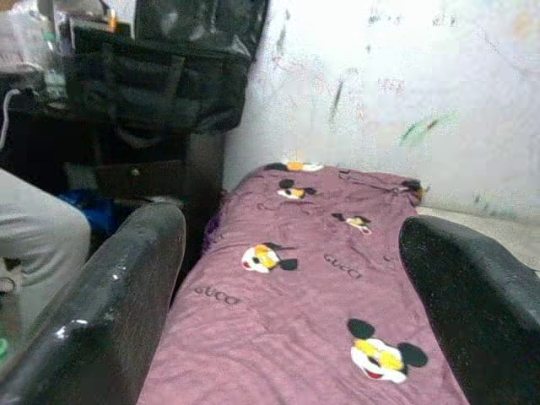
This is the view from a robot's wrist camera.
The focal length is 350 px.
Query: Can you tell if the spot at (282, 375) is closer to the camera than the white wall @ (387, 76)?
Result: yes
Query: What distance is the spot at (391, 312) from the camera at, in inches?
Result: 26.8 inches
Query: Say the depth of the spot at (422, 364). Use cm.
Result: 57.1 centimeters
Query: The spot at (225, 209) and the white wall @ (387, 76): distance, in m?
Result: 0.706 meters
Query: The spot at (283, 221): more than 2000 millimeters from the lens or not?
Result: no
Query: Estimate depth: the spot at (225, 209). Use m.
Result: 1.086 meters
